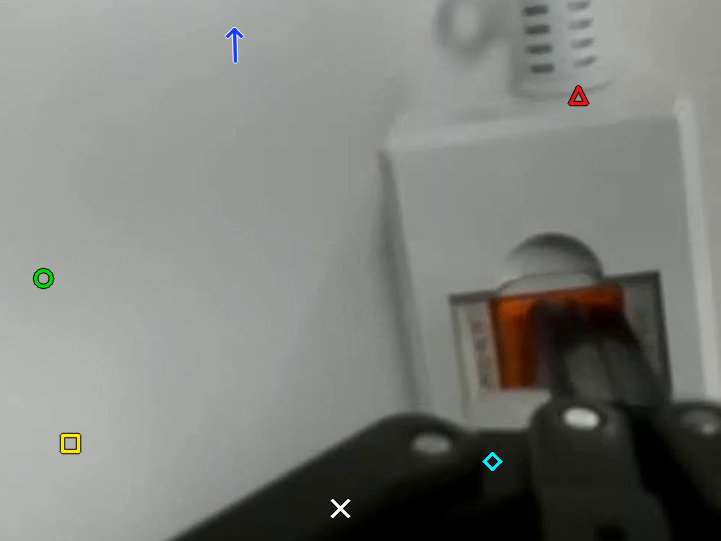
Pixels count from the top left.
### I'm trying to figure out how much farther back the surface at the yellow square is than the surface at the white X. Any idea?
126 mm.

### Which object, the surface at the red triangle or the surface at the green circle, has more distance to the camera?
The surface at the green circle.

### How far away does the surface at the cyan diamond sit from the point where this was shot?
127 mm.

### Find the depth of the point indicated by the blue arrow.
202 mm.

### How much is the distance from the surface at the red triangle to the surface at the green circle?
118 mm.

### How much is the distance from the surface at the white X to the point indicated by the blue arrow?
119 mm.

